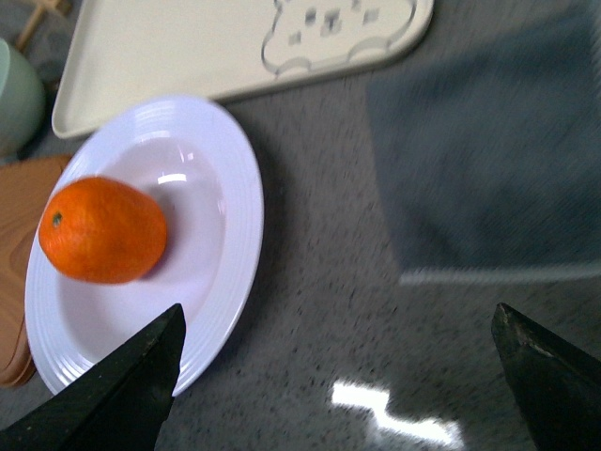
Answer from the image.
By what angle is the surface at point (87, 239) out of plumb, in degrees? 42°
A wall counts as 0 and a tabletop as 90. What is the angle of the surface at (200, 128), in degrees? 81°
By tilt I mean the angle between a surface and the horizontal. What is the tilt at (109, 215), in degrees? 68°
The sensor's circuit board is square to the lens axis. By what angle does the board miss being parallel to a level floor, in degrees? 31°
